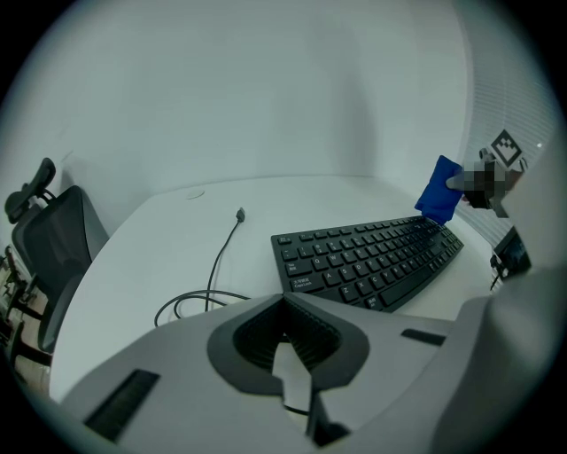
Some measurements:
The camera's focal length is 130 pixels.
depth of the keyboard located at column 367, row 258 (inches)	5.6
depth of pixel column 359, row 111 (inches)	14.5
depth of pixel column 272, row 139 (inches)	14.9
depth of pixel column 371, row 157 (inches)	19.0
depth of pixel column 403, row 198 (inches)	14.0
